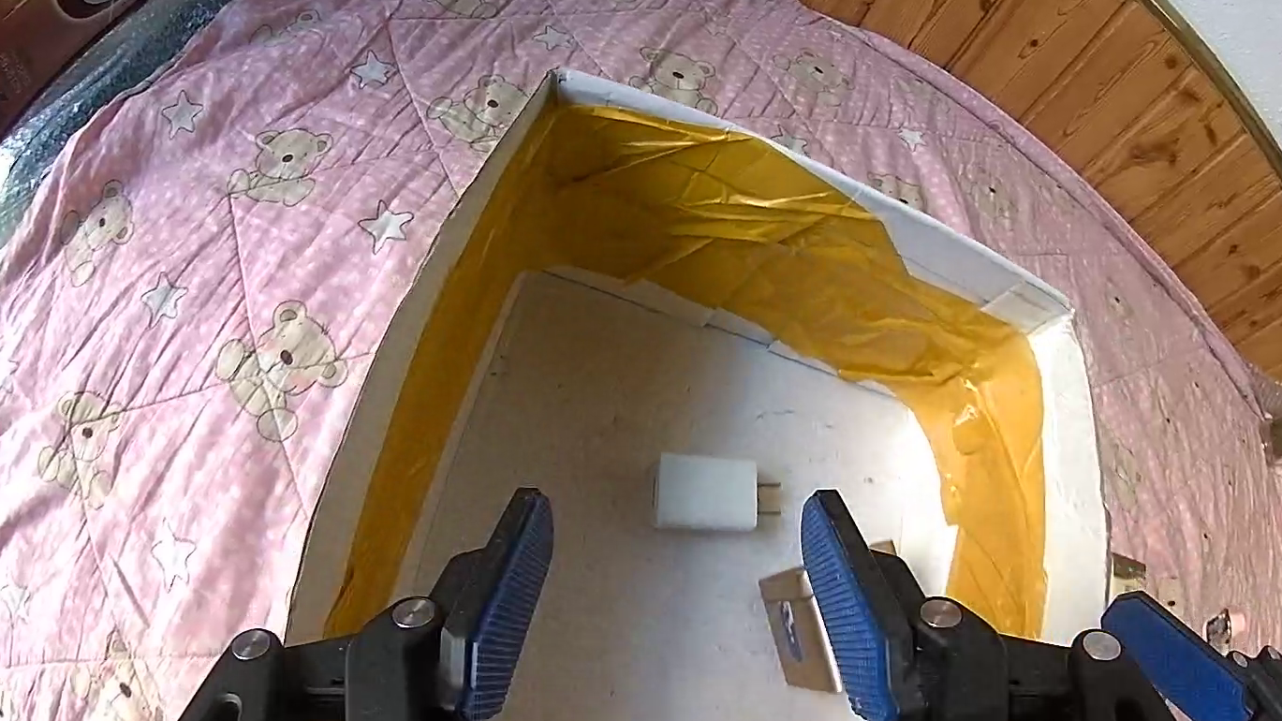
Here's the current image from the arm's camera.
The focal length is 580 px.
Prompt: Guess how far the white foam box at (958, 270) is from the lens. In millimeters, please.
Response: Around 202 millimeters

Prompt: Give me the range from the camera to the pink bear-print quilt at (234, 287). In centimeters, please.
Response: Around 21.8 centimeters

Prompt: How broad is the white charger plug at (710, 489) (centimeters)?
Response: Around 3.1 centimeters

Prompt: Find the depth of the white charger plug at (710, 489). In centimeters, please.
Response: Around 22.8 centimeters

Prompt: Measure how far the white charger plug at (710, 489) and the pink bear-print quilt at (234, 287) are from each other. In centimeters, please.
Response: Around 24.3 centimeters

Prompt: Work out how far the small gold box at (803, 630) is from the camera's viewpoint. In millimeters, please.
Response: Around 199 millimeters

